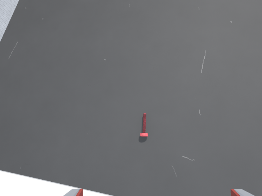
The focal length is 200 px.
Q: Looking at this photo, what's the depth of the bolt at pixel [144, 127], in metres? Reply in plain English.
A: In this image, the depth of the bolt at pixel [144, 127] is roughly 0.241 metres.
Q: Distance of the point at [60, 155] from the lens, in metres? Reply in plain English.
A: In camera coordinates, the point at [60, 155] has a depth of 0.255 metres.
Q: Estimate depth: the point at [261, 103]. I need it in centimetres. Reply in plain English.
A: Looking through the camera, the point at [261, 103] is about 23.3 centimetres away.
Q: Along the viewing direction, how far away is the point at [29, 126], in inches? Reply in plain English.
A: The distance between the lens and the point at [29, 126] is 10.9 inches.
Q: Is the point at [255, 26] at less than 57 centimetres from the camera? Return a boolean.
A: true
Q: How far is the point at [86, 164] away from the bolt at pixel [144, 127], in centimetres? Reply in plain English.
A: Straight-line distance, the point at [86, 164] to the bolt at pixel [144, 127]: 8.7 centimetres.
